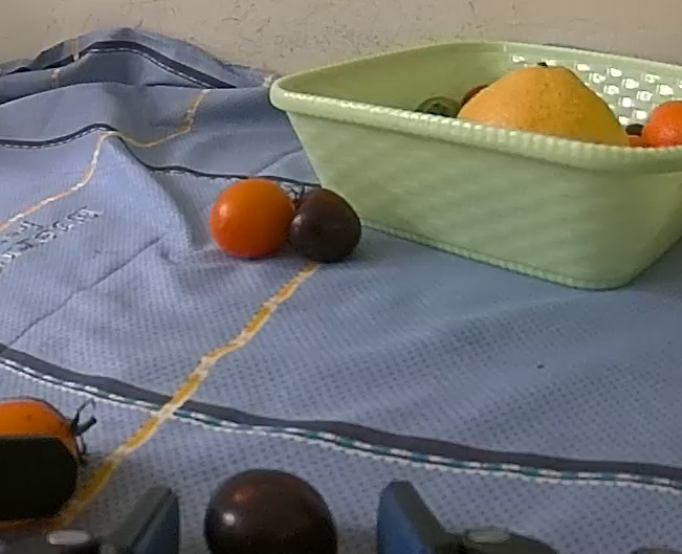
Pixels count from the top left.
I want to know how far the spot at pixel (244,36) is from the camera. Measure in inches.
18.3 in from the camera.
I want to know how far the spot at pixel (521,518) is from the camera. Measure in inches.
6.5 in from the camera.
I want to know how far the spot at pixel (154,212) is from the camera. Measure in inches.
12.8 in from the camera.
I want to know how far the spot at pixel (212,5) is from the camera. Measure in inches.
18.2 in from the camera.
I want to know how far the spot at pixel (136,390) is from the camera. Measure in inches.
8.6 in from the camera.
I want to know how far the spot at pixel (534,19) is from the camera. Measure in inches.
15.8 in from the camera.
